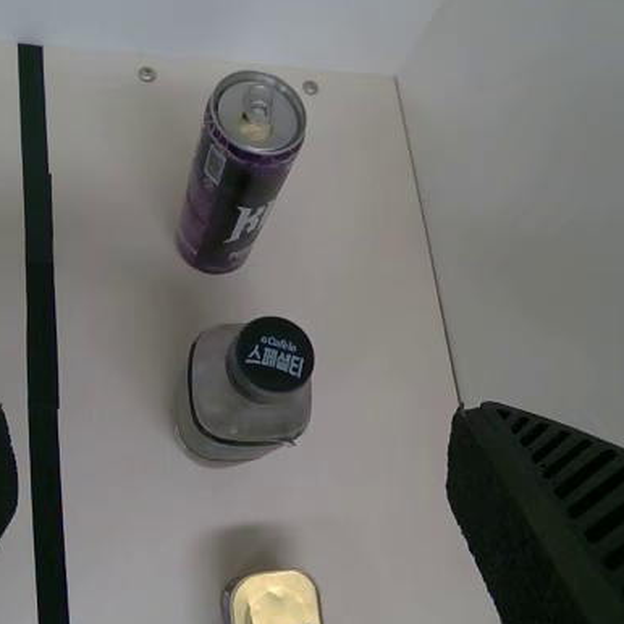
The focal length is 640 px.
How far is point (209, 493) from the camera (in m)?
0.435
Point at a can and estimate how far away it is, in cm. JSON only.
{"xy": [252, 131], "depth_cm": 34.6}
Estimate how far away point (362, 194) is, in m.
0.537
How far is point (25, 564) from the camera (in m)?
0.393
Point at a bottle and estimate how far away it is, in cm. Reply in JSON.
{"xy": [246, 390], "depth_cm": 29.7}
